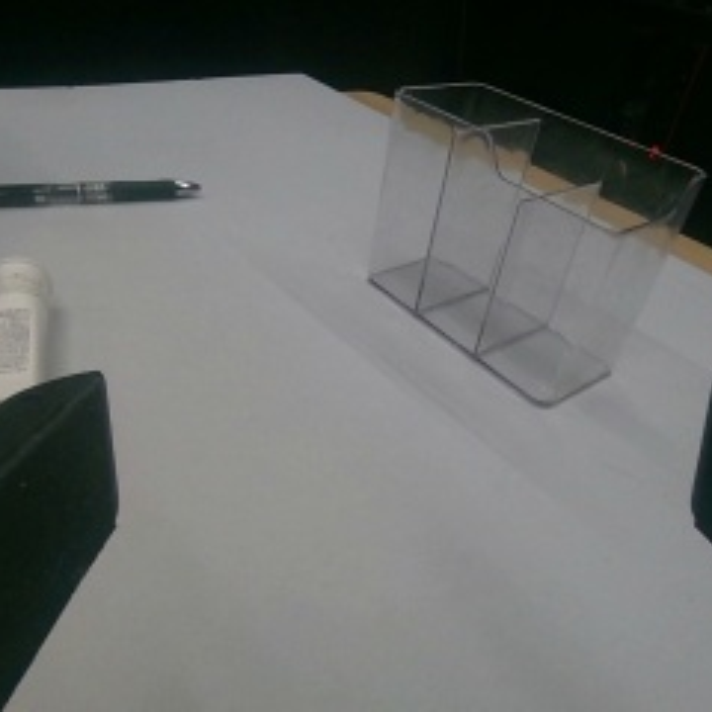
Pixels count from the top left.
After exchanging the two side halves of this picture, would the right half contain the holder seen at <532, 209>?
no
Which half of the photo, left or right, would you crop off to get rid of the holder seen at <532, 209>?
right
